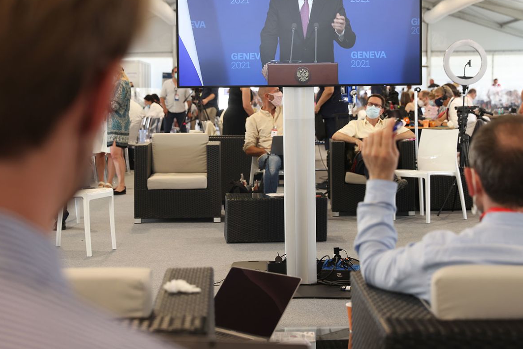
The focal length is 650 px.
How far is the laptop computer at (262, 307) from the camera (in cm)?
234.0
